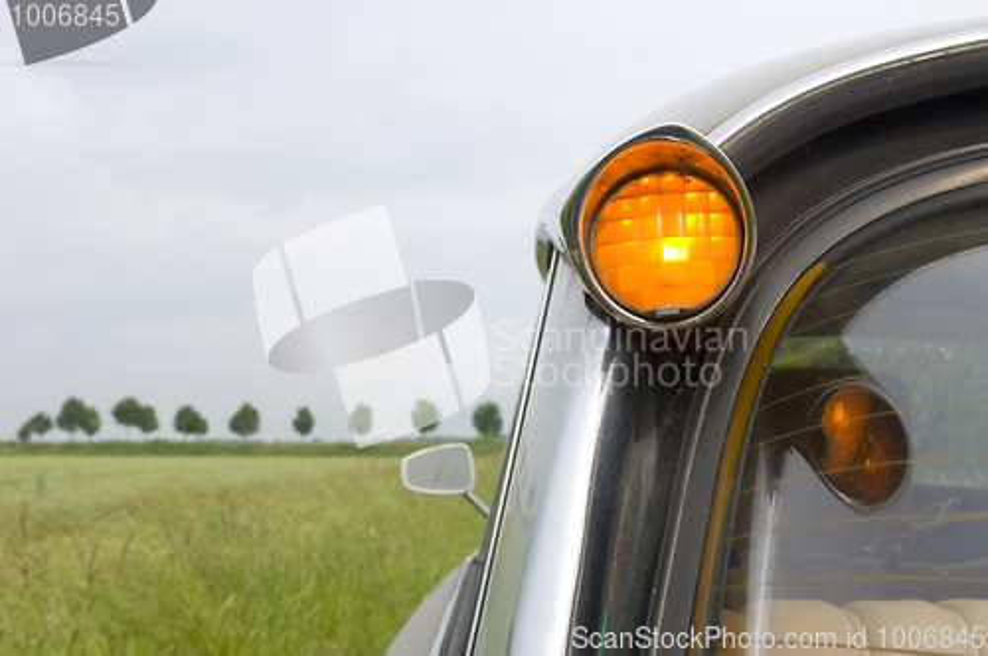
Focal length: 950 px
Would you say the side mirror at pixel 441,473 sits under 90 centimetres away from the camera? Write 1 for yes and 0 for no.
0
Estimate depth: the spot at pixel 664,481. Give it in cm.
84.5
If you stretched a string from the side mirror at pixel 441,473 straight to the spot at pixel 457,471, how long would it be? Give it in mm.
29
